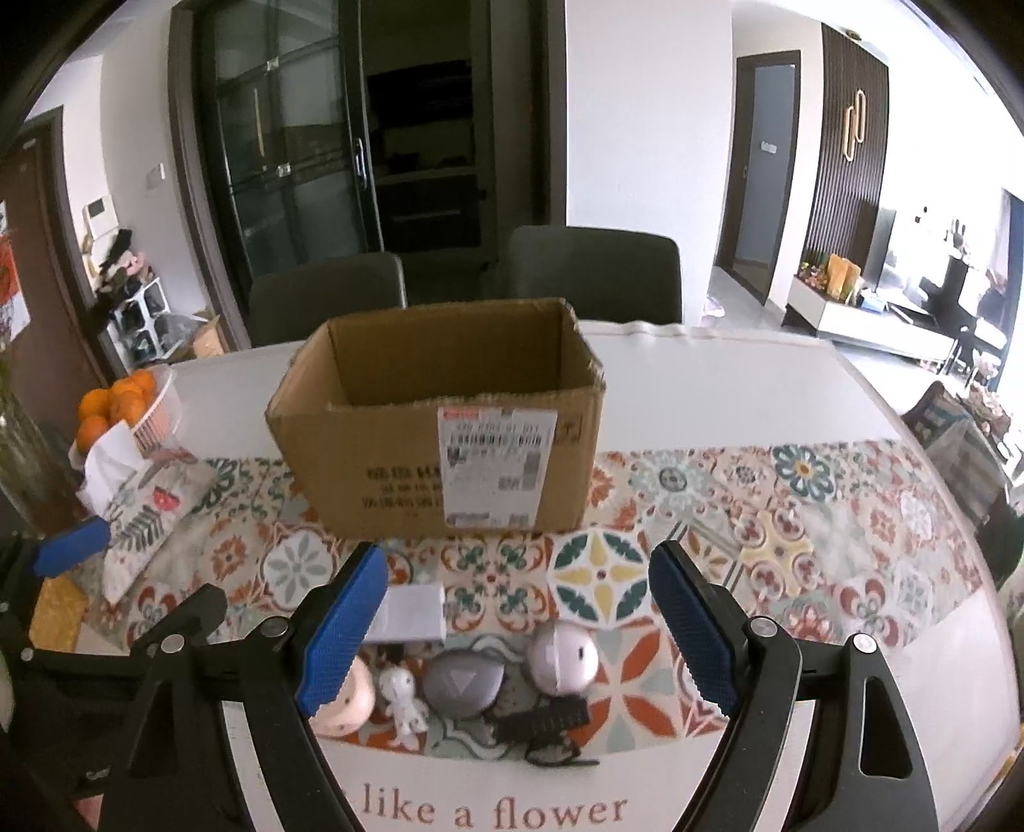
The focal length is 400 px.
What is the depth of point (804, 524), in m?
0.328
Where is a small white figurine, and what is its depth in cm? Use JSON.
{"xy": [403, 698], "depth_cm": 22.1}
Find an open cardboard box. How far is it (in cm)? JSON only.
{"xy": [441, 442], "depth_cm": 25.7}
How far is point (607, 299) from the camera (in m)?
0.760
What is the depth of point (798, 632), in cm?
24.9
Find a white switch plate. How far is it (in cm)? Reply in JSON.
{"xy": [413, 615], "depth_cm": 27.2}
